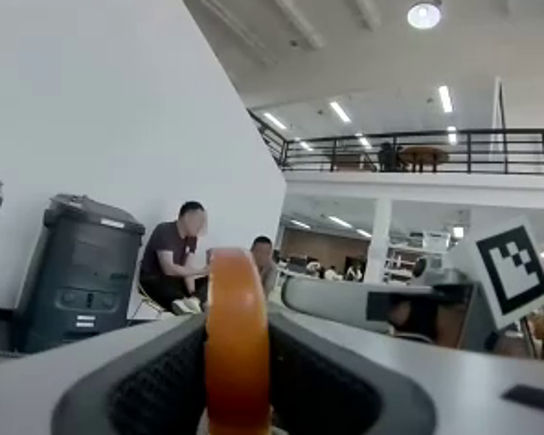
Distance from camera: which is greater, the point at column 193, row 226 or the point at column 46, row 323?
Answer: The point at column 193, row 226
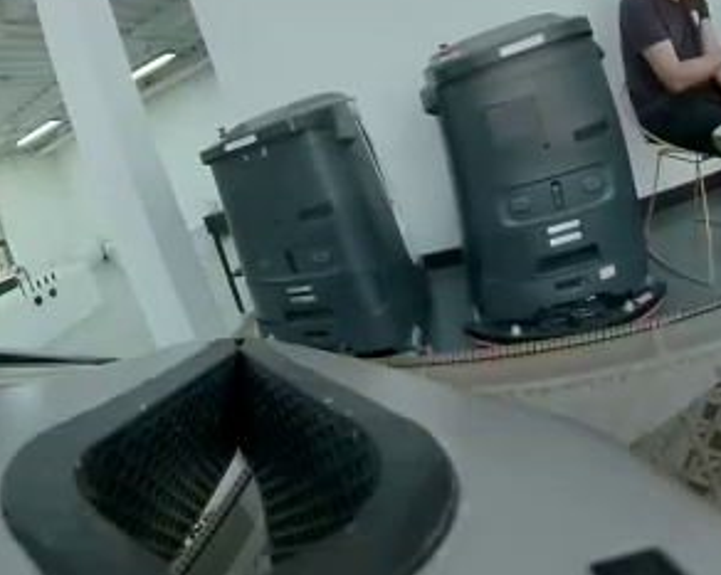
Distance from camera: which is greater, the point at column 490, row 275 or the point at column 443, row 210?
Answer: The point at column 443, row 210
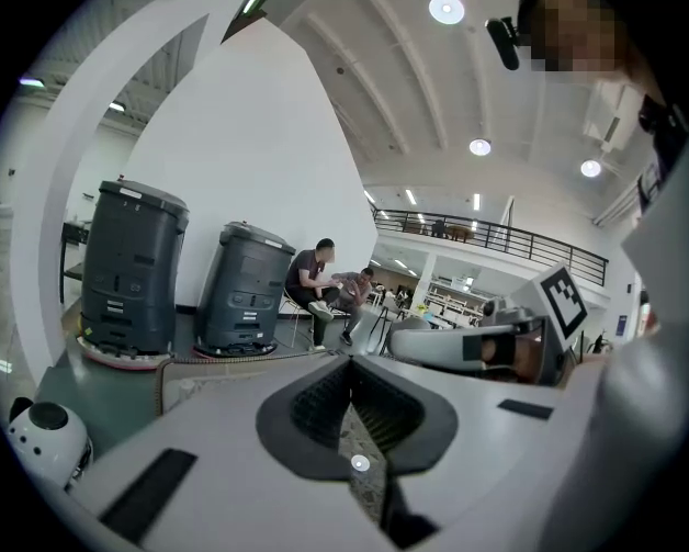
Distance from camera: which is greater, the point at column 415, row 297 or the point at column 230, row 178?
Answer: The point at column 415, row 297
